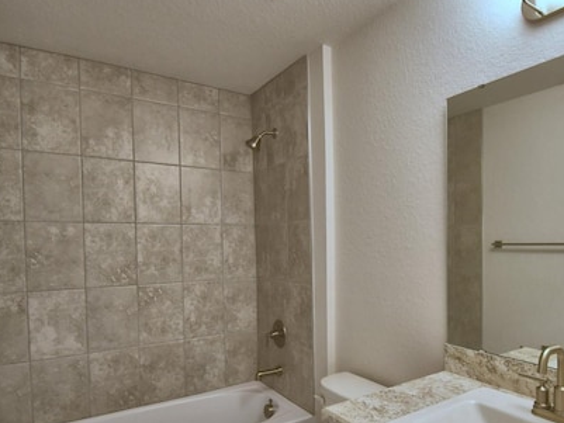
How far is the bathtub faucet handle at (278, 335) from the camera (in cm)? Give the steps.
Opposite edges: (278, 319), (278, 348)
Real size: about 17.8 cm
Size in the image = 348 - 319 = 29 px
Focal length: about 390 px
Depth = focal length * real size / size in the image = 390 * 17.8 / 29 = 239.4 cm
